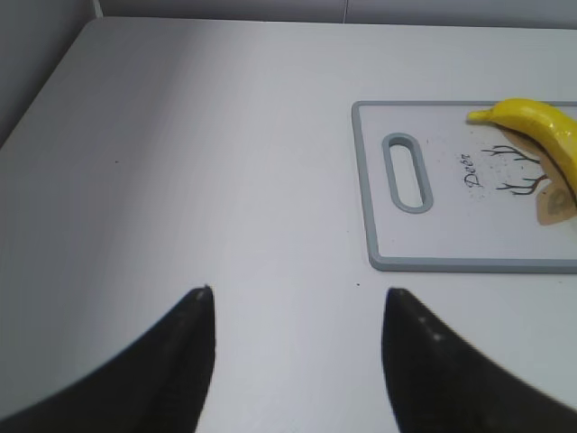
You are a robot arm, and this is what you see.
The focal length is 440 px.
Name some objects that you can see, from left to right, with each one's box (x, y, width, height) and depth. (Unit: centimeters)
1. white cutting board: [353, 101, 224, 172], 41.1 cm
2. yellow banana: [467, 98, 110, 97], 45.1 cm

